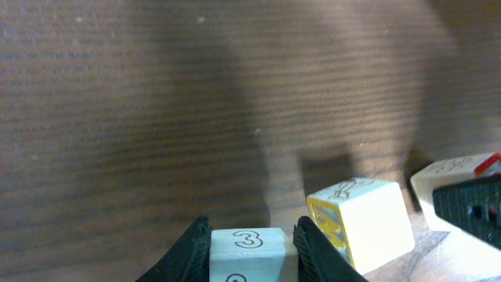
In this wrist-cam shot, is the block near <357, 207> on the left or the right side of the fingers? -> Right.
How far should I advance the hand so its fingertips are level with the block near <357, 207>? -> 9 millimetres.
